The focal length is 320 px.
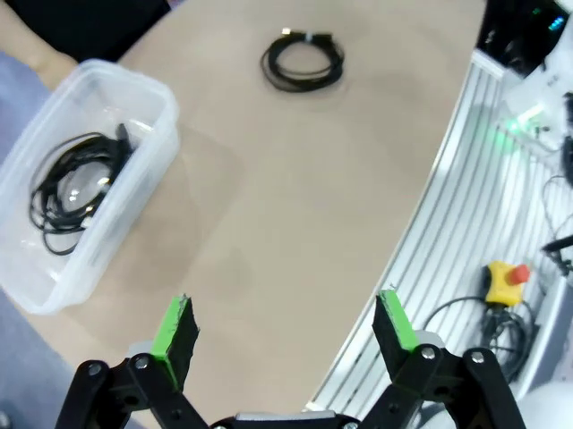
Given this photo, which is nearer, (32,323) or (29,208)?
(29,208)

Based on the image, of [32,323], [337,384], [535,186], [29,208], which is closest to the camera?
[29,208]

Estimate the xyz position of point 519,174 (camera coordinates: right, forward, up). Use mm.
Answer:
(583, 654, 113)

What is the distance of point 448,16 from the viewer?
59.1 cm

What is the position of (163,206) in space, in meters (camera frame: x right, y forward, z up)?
(-0.177, 0.450, 0.021)

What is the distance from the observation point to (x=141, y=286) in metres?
0.419

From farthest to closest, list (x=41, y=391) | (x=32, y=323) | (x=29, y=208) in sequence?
(x=41, y=391), (x=32, y=323), (x=29, y=208)

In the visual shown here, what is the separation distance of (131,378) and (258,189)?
0.386m

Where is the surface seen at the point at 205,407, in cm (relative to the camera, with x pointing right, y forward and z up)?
(-10.9, 38.2, -25.6)

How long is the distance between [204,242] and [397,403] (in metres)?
0.392

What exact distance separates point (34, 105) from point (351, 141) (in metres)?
2.063

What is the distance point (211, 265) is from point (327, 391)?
1.043 ft

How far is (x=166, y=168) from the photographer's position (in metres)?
0.452

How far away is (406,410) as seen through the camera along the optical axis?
0.235 ft

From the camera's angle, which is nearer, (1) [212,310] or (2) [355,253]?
(1) [212,310]

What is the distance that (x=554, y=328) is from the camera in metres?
0.501

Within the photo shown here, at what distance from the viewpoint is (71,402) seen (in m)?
0.069

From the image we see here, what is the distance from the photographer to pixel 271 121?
0.491 meters

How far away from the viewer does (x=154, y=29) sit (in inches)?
21.50

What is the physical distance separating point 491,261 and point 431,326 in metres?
0.205

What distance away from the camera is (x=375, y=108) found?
0.506 meters

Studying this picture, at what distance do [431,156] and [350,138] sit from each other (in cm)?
13.8
